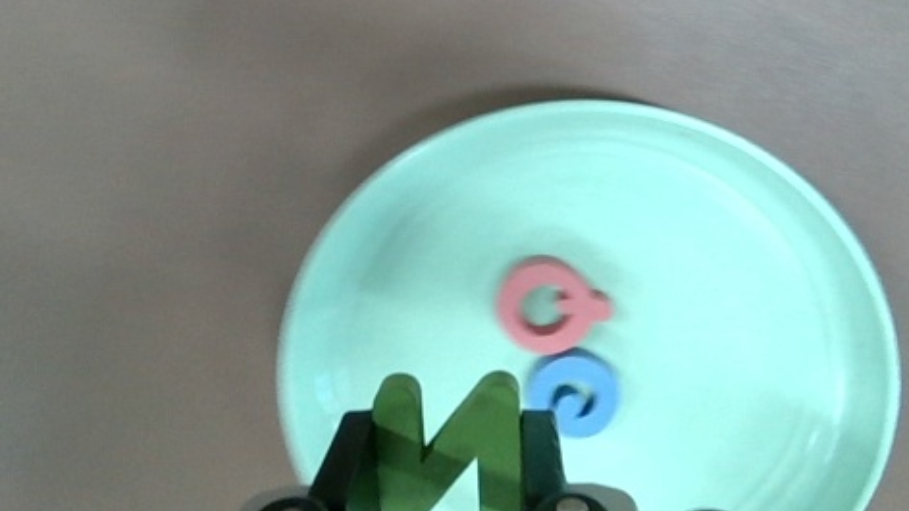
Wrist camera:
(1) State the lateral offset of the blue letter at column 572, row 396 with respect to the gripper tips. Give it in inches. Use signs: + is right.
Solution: +1.5
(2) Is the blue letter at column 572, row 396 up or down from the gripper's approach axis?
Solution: down
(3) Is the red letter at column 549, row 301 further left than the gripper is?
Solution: nope
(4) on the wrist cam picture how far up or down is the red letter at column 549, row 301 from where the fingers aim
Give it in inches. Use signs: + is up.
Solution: +0.3
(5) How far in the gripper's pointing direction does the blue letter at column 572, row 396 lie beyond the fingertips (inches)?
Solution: 3.5
